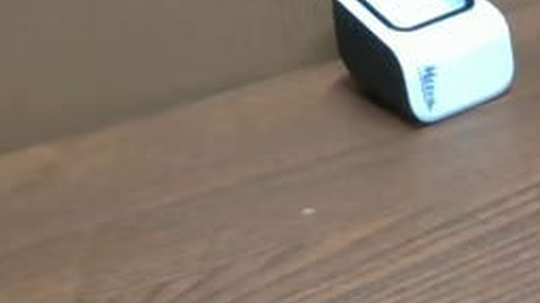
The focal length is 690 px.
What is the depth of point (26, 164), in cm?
59.6
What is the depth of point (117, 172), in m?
0.540
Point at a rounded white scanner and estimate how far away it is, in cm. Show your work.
Location: (424, 39)
Edge pixels: (345, 63), (497, 9)
Span in pixels = √((497 − 345)² + (63 − 9)²) = 161 px
Real span ≈ 11.5 cm
Depth = focal length × real span / span in pixels = 690 × 11.5 / 161 = 49.3 cm
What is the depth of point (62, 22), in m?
0.595
